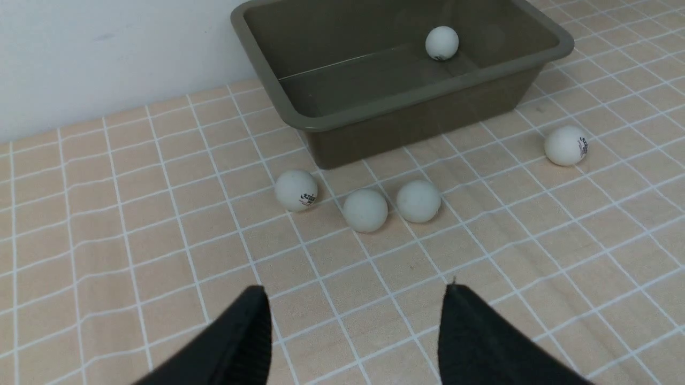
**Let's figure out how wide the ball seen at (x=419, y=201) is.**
Probably around 40 mm.

